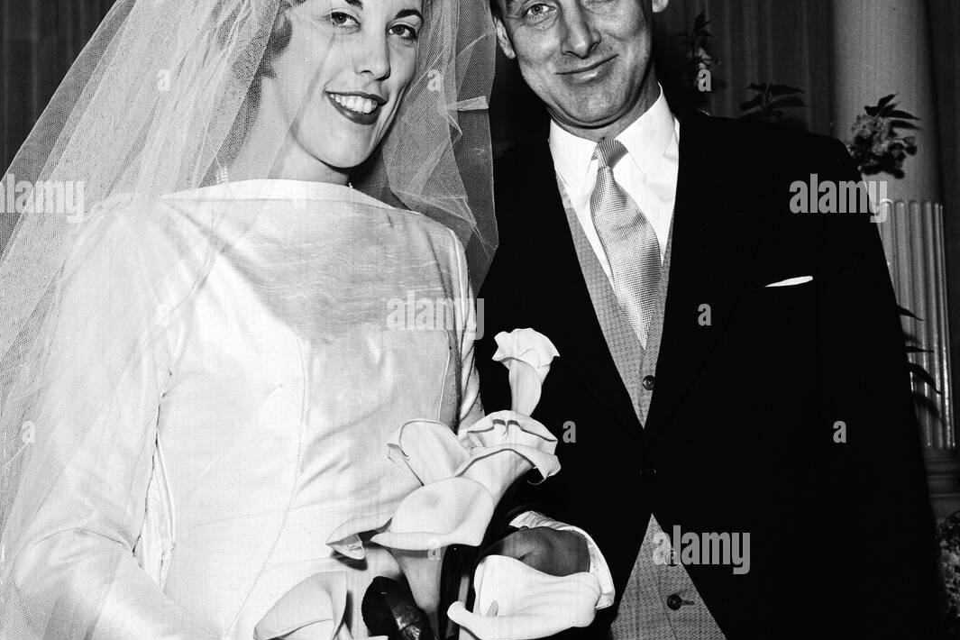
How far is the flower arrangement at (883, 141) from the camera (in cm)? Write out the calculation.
Endpoints: (895, 94), (895, 179)
True size ≈ 23.9 cm
Apparent size = 179 - 94 = 85 px
Focal length ≈ 1290 px
Depth = focal length · true size / apparent size = 1290 · 23.9 / 85 = 362.7 cm
